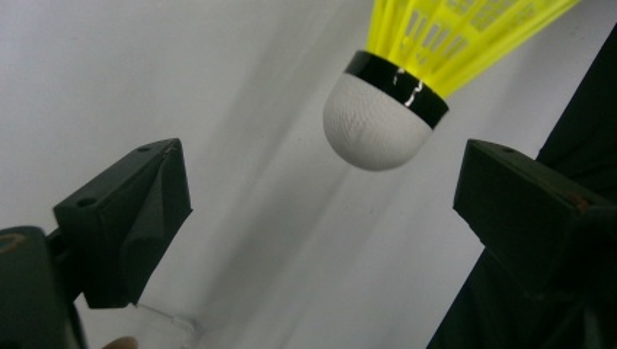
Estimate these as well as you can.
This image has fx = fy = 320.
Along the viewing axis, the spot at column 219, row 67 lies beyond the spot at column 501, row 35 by 2.8 inches.
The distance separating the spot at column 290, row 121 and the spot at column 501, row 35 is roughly 3.7 inches.
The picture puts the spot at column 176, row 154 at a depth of 3.5 inches.
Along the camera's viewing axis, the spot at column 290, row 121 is 5.8 inches out.
